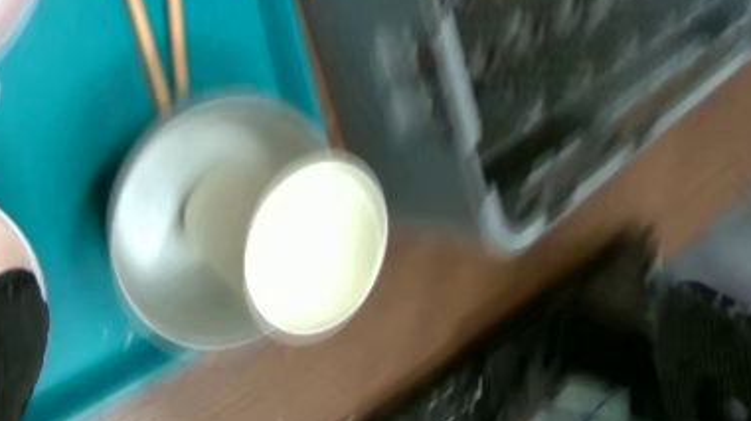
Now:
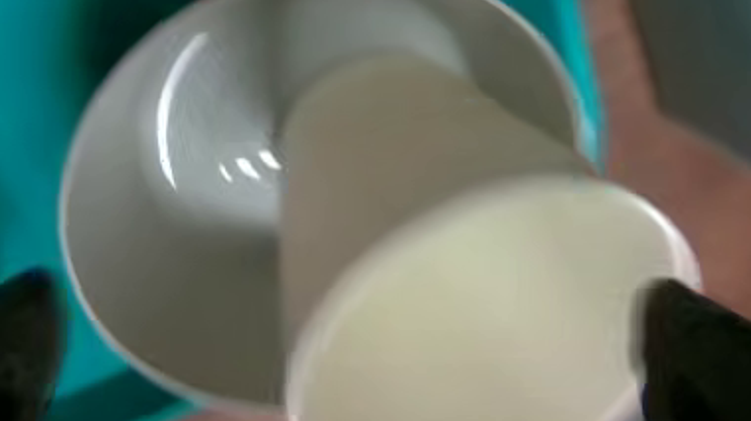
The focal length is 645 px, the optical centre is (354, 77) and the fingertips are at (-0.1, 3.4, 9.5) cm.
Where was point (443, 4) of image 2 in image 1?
[256, 122]
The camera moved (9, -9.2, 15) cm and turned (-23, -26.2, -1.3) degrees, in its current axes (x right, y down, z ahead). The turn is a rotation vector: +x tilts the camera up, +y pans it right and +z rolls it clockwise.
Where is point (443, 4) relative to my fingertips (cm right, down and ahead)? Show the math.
Match in image 1: (256, 122)
Lens distortion: small
Corrected for the turn = (256, 122) rotated by (23, 26.2, 1.3) degrees = (568, -153)
Disparity in y = -153 - 4 = -157 px
Pixels from centre = -153 - 77 = -230 px
Depth = (focal length × move down - pixels from centre × move ahead) / disparity = (645 × (-9.2) - (-230) × 15) / (-157) = (-5934 - (-3450)) / (-157) = -2484 / (-157) = 15.8 cm
Right of the camera = (x - centre x) × depth / focal length = (443 - 354) × 15.8 / 645 = 2.2 cm
Down from the camera = (y - centre y) × depth / focal length = (4 - 77) × 15.8 / 645 = -1.8 cm
From the fingertips = (right, down, depth) - fingertips = (2.2, -1.8, 15.8) - (-0.1, 3.4, 9.5) = (2.3, -5.2, 6.3) cm
Between the fingers? no
